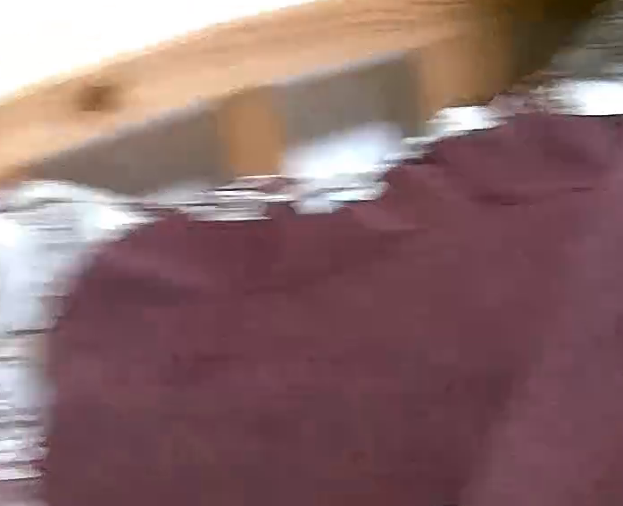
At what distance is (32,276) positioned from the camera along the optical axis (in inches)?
14.96

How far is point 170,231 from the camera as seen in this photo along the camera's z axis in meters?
0.44

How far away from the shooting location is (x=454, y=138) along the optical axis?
53.1 cm

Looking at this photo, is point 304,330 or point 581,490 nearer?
point 581,490

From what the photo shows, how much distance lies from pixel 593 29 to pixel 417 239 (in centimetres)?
32.8

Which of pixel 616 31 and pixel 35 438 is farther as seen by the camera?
pixel 616 31

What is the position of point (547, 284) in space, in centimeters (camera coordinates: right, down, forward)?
(13.2, 1.4, 35.6)

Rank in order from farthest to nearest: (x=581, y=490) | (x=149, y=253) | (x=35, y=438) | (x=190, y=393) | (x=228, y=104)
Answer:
(x=228, y=104), (x=149, y=253), (x=190, y=393), (x=35, y=438), (x=581, y=490)

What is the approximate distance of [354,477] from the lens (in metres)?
0.28

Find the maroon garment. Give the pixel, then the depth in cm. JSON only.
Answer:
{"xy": [380, 361], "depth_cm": 33.7}

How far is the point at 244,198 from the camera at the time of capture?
19.22 inches

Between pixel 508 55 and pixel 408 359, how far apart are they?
0.39 meters

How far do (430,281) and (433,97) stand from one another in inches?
10.14

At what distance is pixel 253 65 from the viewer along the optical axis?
1.608ft

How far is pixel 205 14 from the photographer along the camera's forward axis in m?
0.53

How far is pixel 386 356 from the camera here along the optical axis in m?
0.34

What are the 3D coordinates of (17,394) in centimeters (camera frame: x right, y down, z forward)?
(-15.1, 7.1, 31.4)

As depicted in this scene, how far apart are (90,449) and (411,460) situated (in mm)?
149
